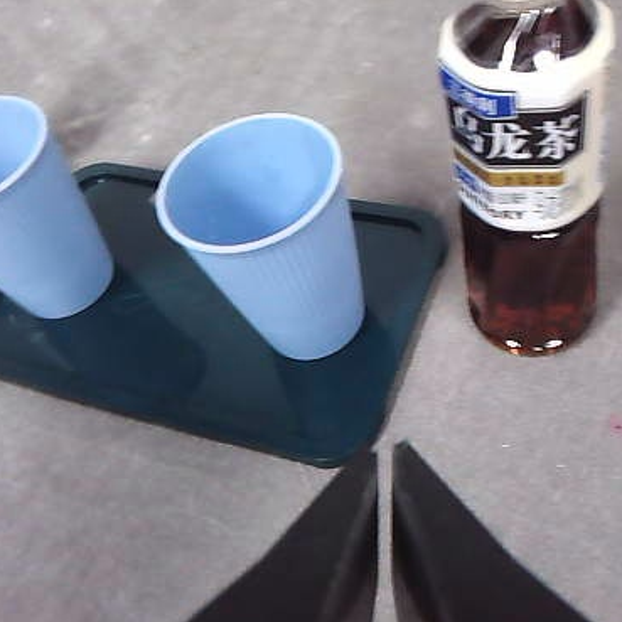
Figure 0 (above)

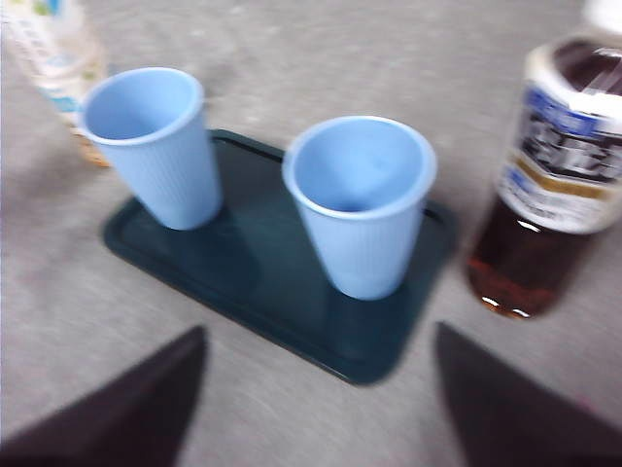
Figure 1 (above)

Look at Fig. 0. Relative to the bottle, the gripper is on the left.
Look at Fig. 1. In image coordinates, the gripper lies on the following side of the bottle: right.
